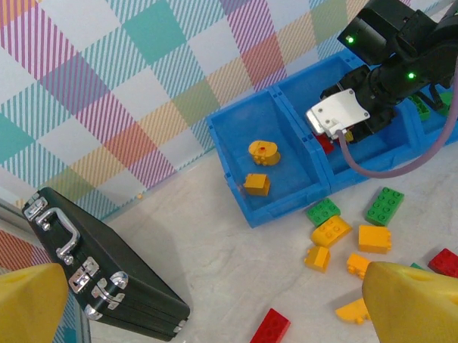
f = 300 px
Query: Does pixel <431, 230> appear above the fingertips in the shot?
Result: Yep.
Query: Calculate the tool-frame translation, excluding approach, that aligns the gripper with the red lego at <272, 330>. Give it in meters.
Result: Right by 0.089 m, down by 0.333 m.
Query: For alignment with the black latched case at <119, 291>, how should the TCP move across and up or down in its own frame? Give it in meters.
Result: Left by 0.112 m, down by 0.220 m.
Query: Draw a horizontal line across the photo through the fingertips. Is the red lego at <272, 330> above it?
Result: Nope.
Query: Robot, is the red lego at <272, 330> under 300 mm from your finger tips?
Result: nope
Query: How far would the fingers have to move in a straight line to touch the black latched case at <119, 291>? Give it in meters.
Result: 0.311 m.
